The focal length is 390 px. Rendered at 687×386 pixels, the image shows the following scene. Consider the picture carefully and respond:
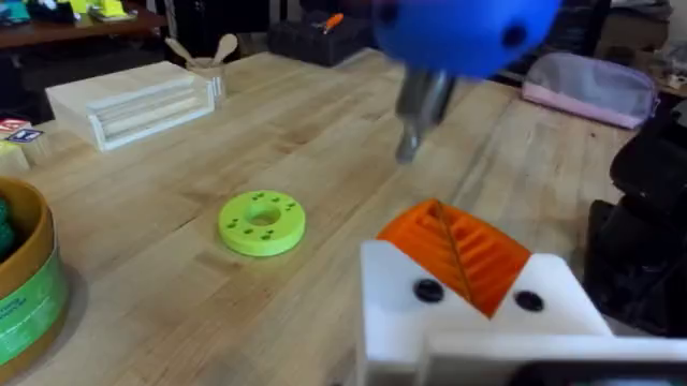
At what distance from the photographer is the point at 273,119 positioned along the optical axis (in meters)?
0.630

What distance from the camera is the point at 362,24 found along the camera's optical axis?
38.06 inches

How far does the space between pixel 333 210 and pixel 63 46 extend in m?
3.389

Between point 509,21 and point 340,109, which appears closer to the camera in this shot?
point 509,21

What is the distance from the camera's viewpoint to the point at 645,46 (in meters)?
1.567

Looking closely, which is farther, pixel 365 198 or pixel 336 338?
pixel 365 198

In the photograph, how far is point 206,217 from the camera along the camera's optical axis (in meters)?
0.426

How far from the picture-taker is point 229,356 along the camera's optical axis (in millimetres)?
301

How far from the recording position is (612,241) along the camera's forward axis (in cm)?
39.7

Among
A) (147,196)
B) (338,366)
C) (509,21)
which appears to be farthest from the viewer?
(147,196)

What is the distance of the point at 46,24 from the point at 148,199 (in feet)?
4.030

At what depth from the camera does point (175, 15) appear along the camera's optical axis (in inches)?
92.94

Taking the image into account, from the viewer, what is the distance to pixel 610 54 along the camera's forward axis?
162.3 cm

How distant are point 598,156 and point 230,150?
578 mm

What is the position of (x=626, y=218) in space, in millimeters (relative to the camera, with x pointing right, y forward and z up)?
(277, 378, -20)

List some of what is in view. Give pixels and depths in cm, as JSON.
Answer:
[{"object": "green round disc", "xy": [261, 223], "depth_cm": 41.7}, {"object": "white slotted rack", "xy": [136, 101], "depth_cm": 54.7}]

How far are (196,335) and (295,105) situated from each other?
46.1cm

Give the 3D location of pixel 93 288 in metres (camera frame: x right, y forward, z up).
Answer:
(-0.214, 0.339, -0.080)
